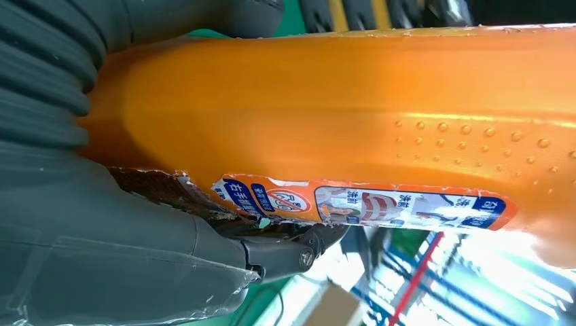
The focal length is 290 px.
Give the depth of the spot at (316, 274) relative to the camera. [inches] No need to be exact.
About 31 in from the camera.
